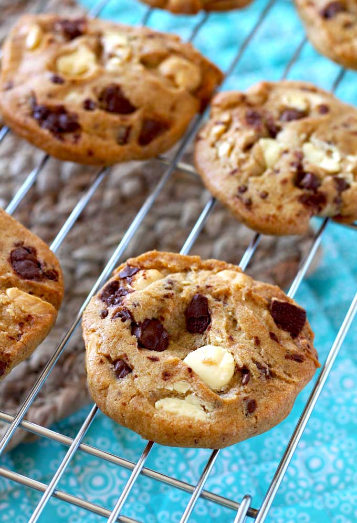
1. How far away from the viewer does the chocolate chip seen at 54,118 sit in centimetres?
38.2 cm
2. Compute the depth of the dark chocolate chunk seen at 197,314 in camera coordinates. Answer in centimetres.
33.0 cm
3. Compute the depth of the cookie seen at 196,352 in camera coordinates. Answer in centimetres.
32.0 cm
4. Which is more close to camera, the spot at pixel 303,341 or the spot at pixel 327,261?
the spot at pixel 303,341
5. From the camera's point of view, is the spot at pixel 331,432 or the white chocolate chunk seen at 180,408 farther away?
the spot at pixel 331,432
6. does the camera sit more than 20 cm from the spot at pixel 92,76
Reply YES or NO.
YES
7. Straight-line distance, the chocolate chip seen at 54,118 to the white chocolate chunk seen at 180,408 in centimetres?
13.0 cm
